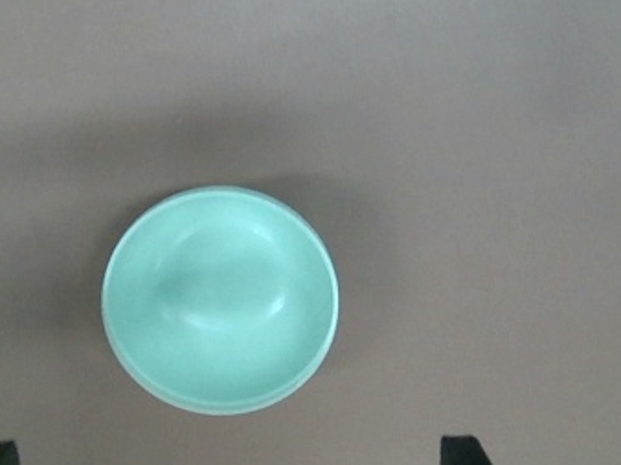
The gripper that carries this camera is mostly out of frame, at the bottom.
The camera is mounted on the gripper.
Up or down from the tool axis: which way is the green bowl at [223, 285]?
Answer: Down.
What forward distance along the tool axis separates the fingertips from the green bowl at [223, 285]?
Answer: 0.278 m.
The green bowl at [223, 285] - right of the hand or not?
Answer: No.
